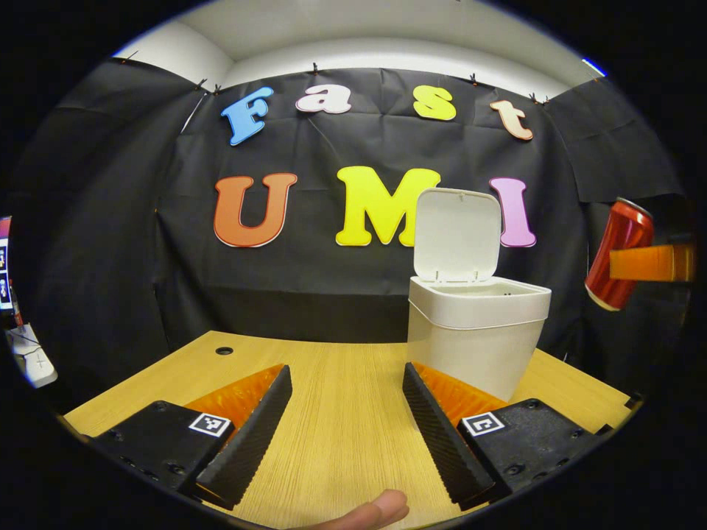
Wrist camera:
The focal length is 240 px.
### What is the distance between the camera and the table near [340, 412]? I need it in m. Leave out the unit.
0.354

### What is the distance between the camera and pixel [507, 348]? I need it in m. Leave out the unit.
0.245

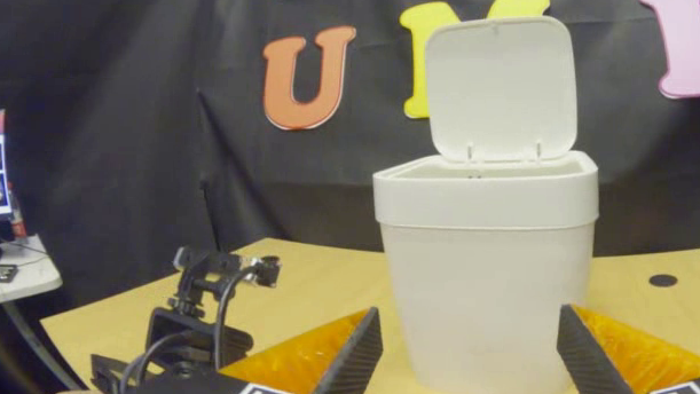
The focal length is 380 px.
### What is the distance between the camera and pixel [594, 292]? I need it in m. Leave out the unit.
0.507

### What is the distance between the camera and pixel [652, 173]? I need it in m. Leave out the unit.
0.528

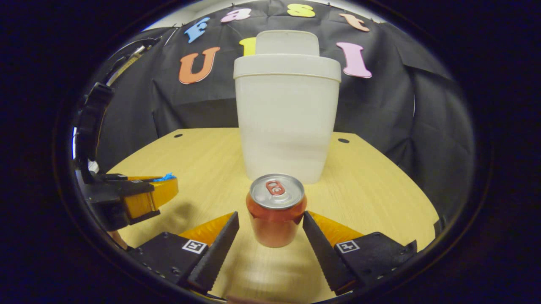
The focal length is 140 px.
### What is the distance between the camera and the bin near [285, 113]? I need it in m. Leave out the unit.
0.228

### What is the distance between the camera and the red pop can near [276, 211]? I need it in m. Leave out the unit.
0.116

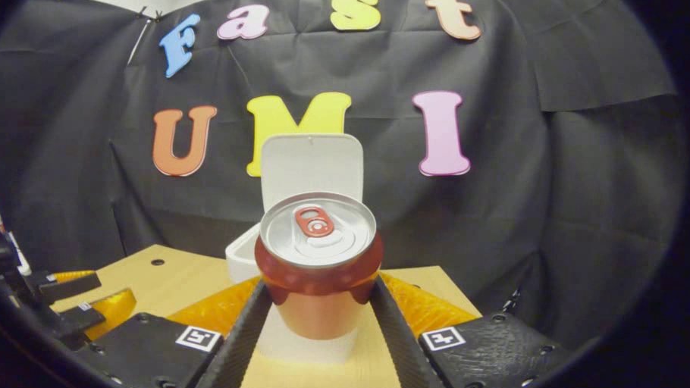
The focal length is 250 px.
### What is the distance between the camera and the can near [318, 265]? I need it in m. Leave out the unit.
0.095

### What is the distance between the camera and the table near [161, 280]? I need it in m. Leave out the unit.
0.561

